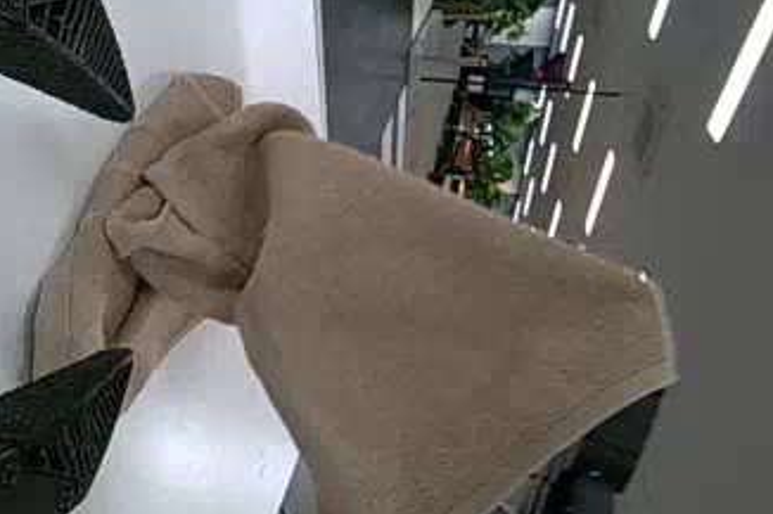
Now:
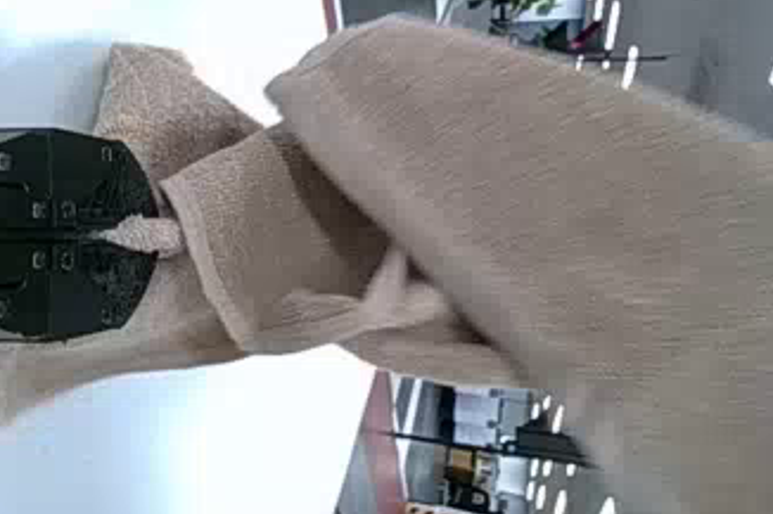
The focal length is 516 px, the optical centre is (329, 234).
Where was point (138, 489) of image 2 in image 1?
[151, 432]
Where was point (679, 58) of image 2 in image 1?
[631, 95]
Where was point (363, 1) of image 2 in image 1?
[343, 11]
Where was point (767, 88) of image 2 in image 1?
[703, 135]
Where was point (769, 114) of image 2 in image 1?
[702, 159]
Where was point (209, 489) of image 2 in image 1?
[197, 442]
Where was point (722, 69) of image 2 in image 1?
[666, 113]
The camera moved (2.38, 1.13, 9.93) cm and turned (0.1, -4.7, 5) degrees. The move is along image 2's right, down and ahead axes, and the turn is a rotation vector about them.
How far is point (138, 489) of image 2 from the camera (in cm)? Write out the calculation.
In image 1: (151, 432)
Lens distortion: small
Corrected for the turn = (151, 432) rotated by (-0.1, 4.7, -5) degrees = (214, 441)
Parallax in x = 214 - 138 = 76 px
Pixels from centre = 214 - 329 = -115 px
Depth = (focal length · move right - pixels from centre · move ahead) / parallax = (516 · 2.38 - (-115) · 9.93) / 76 = (1228.08 - (-1141.95)) / 76 = 2370.03 / 76 = 31.2 cm
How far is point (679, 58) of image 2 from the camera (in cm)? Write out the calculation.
In image 1: (631, 95)
Lens distortion: small
Corrected for the turn = (631, 95) rotated by (-0.1, 4.7, -5) degrees = (676, 60)
Parallax in x = 676 - 679 = -3 px, too small to triangulate
Estimated depth ≈ 548.5 cm
